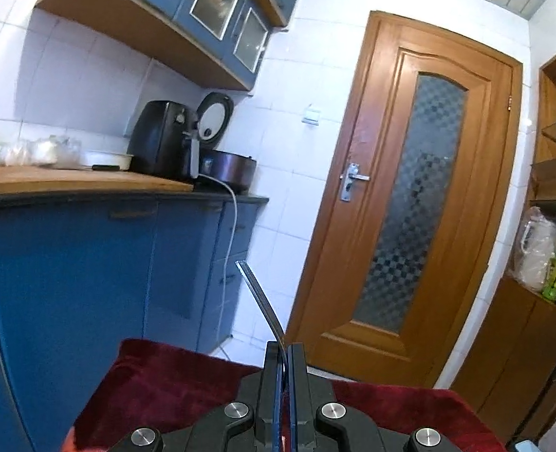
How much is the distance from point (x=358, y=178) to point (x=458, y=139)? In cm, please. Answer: 54.4 centimeters.
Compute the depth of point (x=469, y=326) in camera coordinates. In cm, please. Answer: 120.2 centimeters.
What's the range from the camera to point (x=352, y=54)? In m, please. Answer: 1.318 meters.
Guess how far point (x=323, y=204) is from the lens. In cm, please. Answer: 138.9 centimeters.
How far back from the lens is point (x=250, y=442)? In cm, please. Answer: 6.3 centimeters.
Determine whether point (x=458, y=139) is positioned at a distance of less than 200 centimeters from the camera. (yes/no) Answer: Yes.
